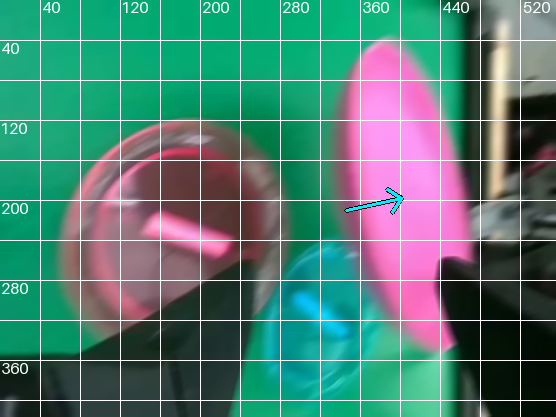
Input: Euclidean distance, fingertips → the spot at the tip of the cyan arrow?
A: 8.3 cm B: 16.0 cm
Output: B
